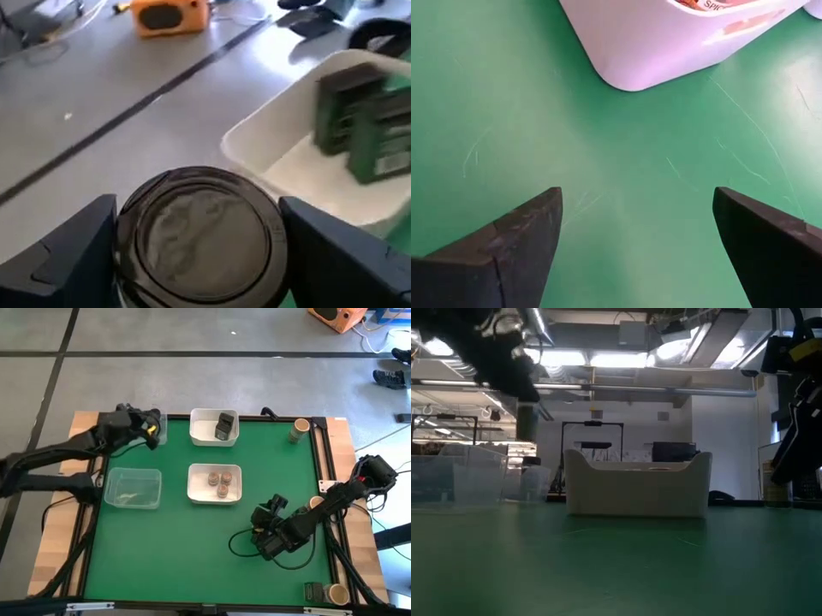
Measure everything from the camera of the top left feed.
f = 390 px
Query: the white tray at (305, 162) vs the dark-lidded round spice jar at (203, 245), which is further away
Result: The white tray
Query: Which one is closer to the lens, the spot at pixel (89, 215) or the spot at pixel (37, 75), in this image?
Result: The spot at pixel (89, 215)
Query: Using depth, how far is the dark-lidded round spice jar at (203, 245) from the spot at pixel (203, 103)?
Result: 204.6 cm
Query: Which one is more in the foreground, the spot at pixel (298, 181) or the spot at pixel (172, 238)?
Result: The spot at pixel (172, 238)
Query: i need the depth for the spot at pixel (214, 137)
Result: 189.2 cm
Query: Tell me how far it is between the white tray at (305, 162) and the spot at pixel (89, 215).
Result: 36.1 cm
